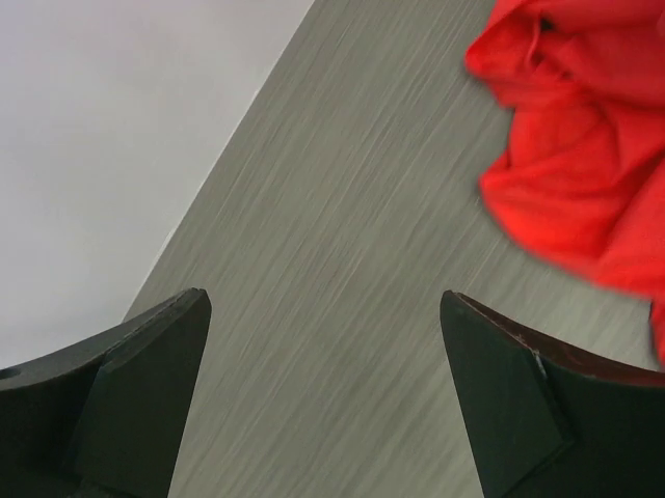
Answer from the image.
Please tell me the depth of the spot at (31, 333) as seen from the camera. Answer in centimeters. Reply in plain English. The depth of the spot at (31, 333) is 40.6 centimeters.
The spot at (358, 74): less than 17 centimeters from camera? no
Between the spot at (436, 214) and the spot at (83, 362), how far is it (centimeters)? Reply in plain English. The spot at (83, 362) and the spot at (436, 214) sit about 30.0 centimeters from each other.
